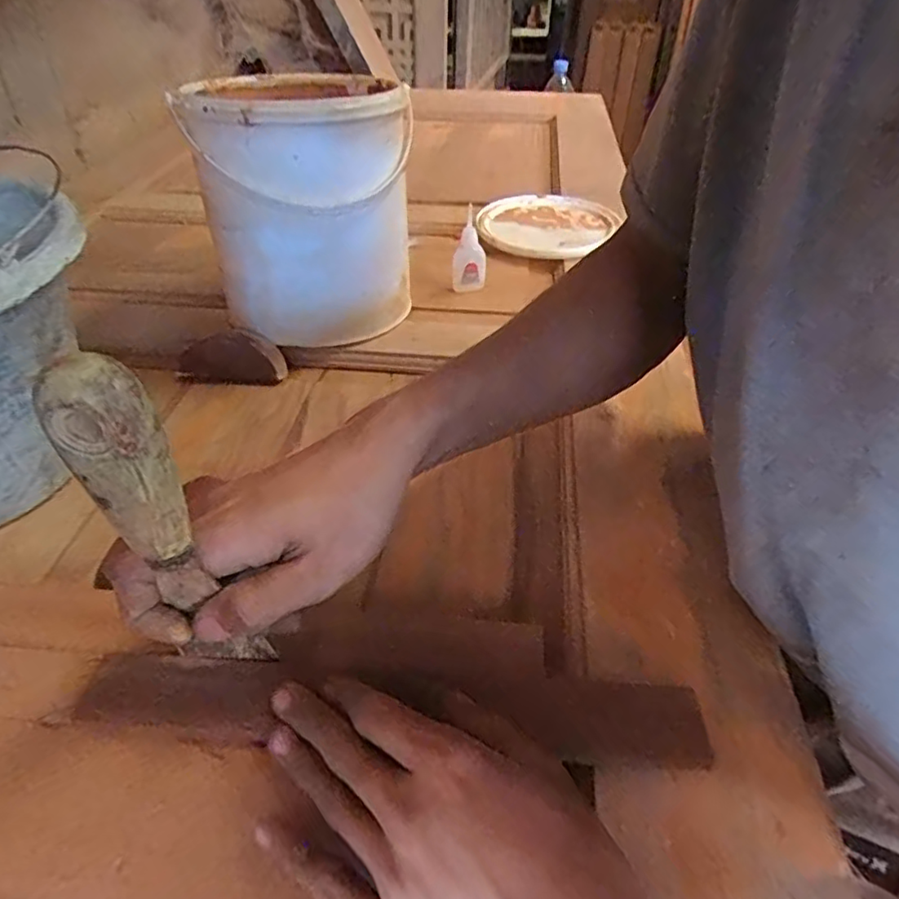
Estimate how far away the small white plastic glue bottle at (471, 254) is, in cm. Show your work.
Edge pixels: (469, 204), (469, 292)
Physical size ≈ 8.9 cm
Size in pixels = 292 - 204 = 88 px
Focal length ≈ 590 px
Depth = focal length · physical size / size in pixels = 590 · 8.9 / 88 = 59.7 cm
